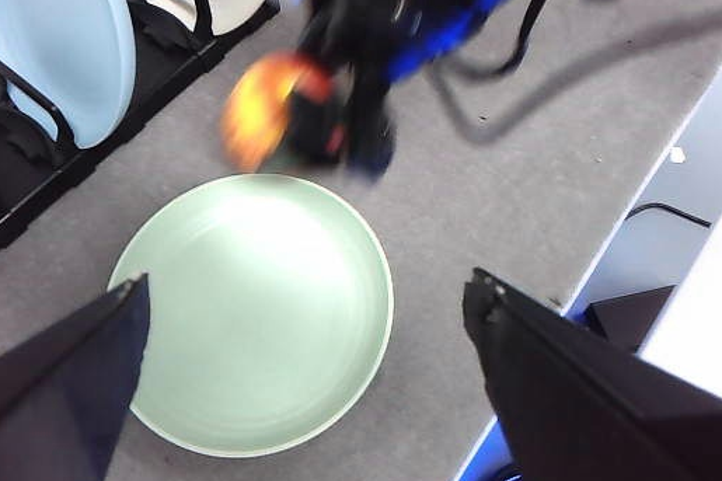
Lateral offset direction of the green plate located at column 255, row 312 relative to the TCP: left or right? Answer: To line up with the green plate located at column 255, row 312, the gripper must shift left.
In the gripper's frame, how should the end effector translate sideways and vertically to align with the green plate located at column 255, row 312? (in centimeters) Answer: The alignment correction needed for the green plate located at column 255, row 312 in the gripper frame is 3.8cm left and 19.0cm down.
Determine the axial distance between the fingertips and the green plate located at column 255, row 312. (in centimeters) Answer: Along where the gripper points, the separation between its tips and the green plate located at column 255, row 312 is 27.8cm.
